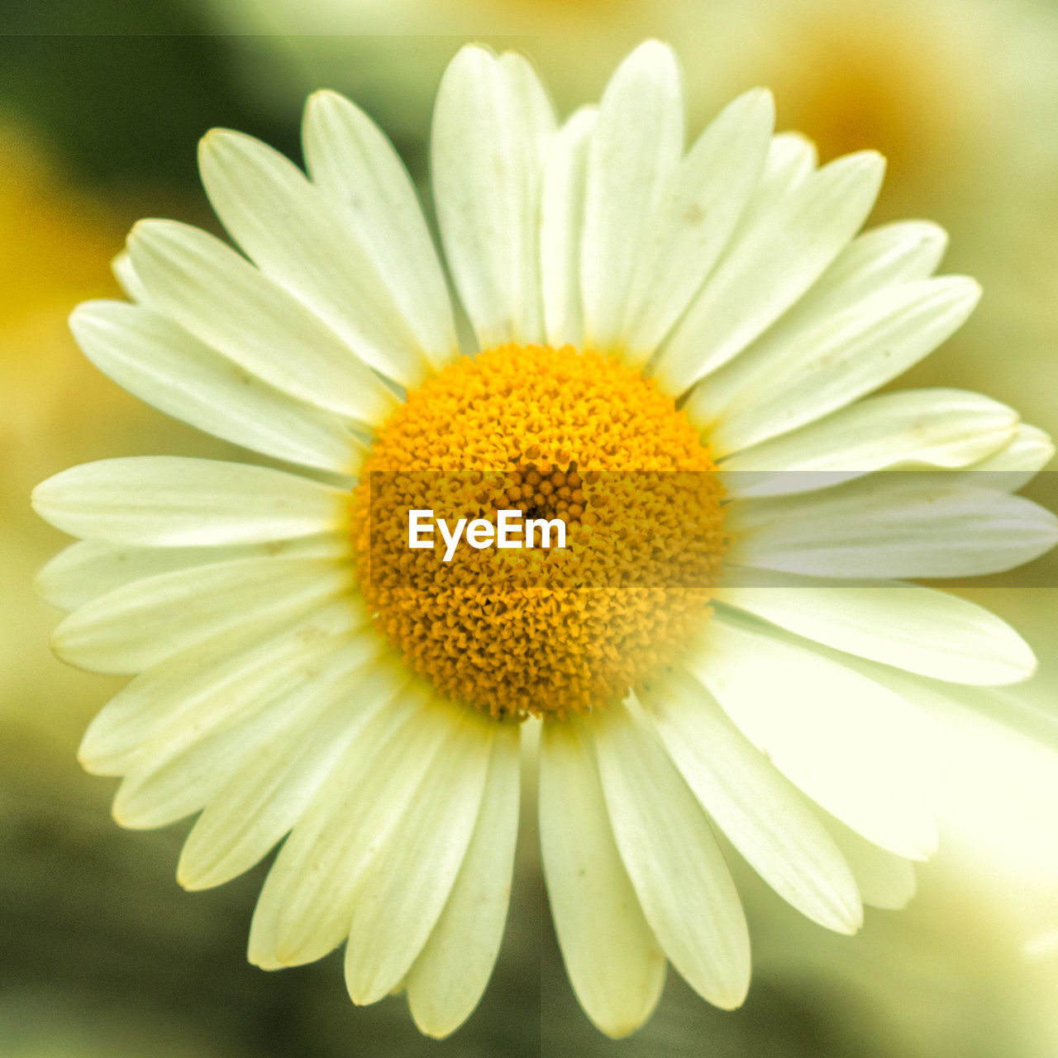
Need the creamy white petal @ (x=593, y=891)'s length. Answer in inches.
0.5in
Depth estimate for the creamy white petal @ (x=593, y=891), please. Answer in inches.
2.3in
How broad is the flower disc florets? Answer in inches.
0.6in
Sanity check: how long is the elongated white petal @ (x=888, y=624) really? Answer in inches.
0.5in
